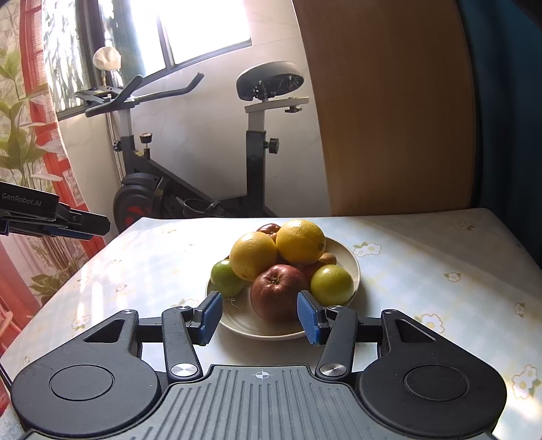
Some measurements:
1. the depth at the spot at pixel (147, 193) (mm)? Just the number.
1001
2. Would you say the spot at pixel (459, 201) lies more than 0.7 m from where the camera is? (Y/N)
N.
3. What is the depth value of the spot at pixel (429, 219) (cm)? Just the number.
38.2
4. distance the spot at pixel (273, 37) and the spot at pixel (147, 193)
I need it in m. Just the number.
0.842
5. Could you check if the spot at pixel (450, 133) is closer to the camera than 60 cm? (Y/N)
Y.
